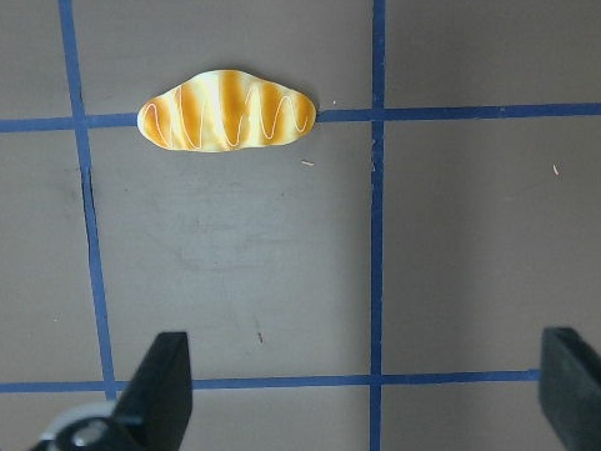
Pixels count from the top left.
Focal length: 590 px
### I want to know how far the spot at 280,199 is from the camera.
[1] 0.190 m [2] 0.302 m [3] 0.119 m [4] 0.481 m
4

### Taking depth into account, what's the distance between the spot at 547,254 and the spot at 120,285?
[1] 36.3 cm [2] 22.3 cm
1

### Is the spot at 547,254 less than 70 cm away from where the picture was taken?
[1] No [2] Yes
2

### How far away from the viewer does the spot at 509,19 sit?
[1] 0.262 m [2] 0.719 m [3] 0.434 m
3

